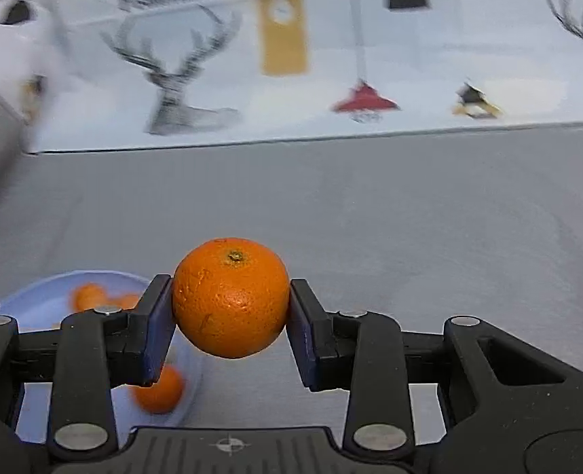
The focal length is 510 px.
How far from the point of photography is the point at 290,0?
1.995 ft

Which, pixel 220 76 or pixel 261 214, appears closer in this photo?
pixel 261 214

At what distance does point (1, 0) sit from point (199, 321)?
764 millimetres

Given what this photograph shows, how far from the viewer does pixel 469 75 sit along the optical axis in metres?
0.603

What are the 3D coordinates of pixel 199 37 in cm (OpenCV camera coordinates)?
(-12.1, -26.8, 64.0)

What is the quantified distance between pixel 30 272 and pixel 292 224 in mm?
261

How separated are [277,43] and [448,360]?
1.985 feet

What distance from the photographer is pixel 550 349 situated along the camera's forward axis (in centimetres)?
33.5

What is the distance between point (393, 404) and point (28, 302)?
1.334ft

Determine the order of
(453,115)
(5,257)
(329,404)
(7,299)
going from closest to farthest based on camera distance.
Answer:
(329,404) → (7,299) → (5,257) → (453,115)

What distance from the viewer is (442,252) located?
0.423 m

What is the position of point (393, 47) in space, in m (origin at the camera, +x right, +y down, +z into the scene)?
(0.136, -0.239, 0.612)

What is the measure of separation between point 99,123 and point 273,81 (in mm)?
244

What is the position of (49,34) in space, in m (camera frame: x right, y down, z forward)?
(-0.348, -0.287, 0.632)

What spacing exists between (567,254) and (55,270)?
46.9cm

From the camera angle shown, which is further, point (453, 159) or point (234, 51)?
point (234, 51)

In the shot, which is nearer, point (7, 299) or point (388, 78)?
point (7, 299)

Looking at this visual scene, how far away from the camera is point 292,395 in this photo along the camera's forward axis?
0.343 m

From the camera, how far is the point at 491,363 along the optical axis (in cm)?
8.9

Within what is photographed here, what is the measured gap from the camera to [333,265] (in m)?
0.431

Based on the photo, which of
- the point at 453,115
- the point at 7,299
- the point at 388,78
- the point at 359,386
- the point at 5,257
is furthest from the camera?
the point at 388,78

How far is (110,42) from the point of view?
2.122 feet

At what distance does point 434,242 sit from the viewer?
0.435 metres
